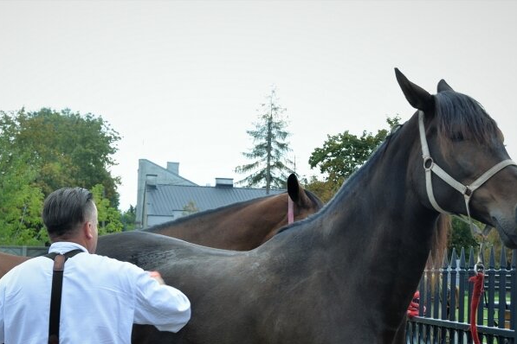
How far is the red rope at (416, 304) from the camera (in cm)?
497.7
